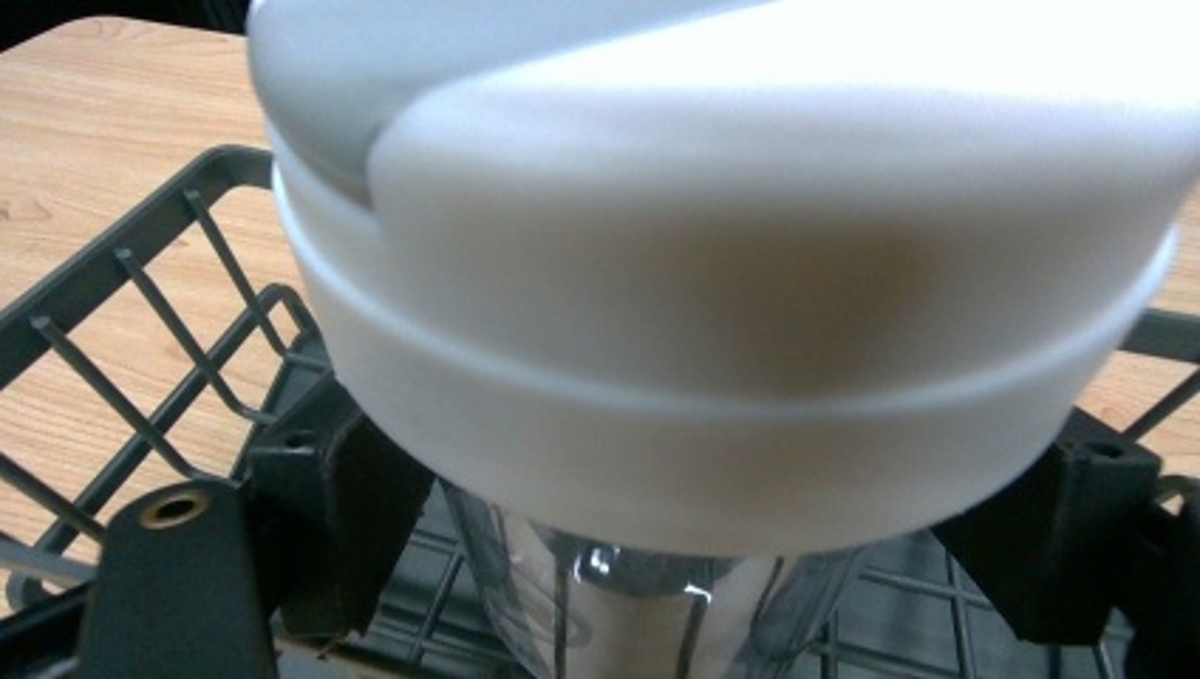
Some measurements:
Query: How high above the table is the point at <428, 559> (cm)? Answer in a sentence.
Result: The point at <428, 559> is 1.5 centimetres above the table.
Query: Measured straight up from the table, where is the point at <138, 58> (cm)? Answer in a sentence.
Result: Relative to the table, the height of the point at <138, 58> is 0.0 centimetres.
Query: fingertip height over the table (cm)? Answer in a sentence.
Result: The tool tip's height over the table is 9.1 centimetres.
